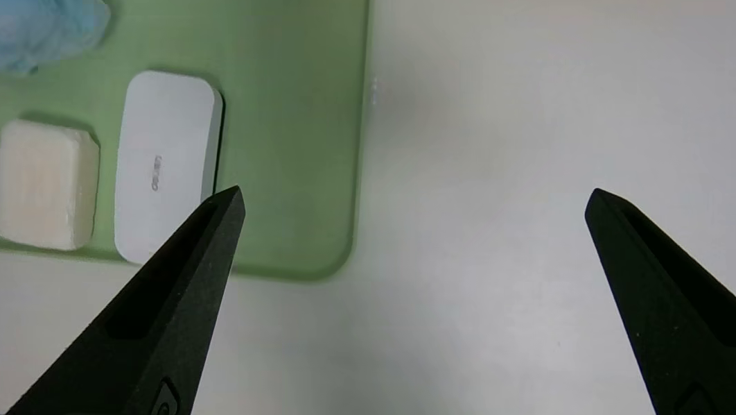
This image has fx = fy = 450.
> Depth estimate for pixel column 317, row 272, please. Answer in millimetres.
320 millimetres.
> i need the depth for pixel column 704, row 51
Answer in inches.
11.4 inches.
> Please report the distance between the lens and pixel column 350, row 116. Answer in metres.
0.313 metres.
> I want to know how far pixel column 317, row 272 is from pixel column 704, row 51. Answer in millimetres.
294 millimetres.
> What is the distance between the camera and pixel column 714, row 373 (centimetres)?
7.5 centimetres.
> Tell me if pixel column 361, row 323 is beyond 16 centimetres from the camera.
Yep.
